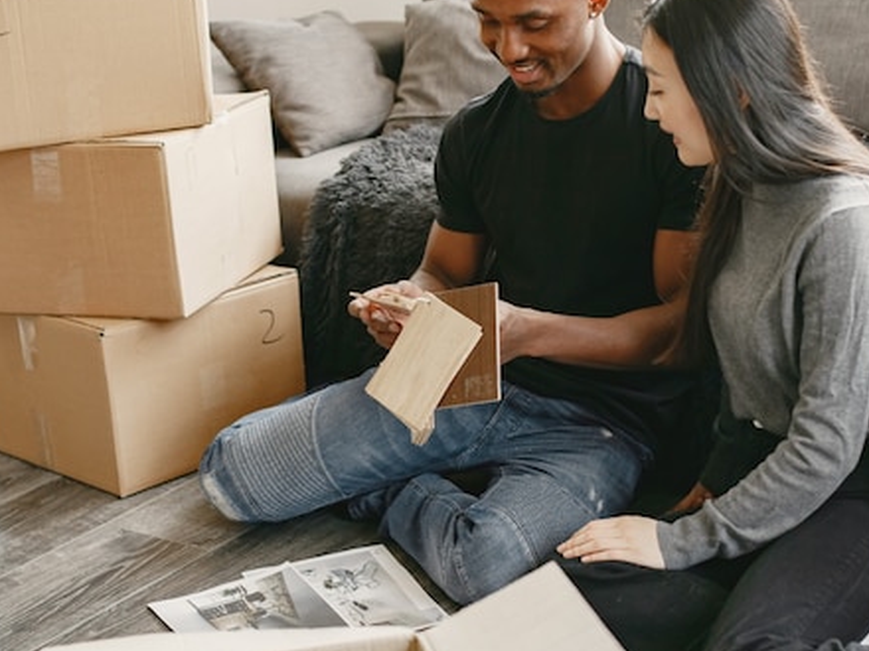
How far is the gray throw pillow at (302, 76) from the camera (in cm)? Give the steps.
Edge pixels: (233, 20), (328, 149)
Real size ≈ 31.9 cm
Size in the image = √((328 − 233)² + (149 − 20)²) = 160 px
Focal length ≈ 1480 px
Distance = focal length × real size / size in the image = 1480 × 31.9 / 160 = 295.1 cm
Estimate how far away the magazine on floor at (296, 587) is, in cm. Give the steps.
Edge pixels: (147, 607), (440, 606)
Real size ≈ 37.9 cm
Size in the image = √((440 − 147)² + (607 − 606)²) = 293 px
Distance = focal length × real size / size in the image = 1480 × 37.9 / 293 = 191.4 cm
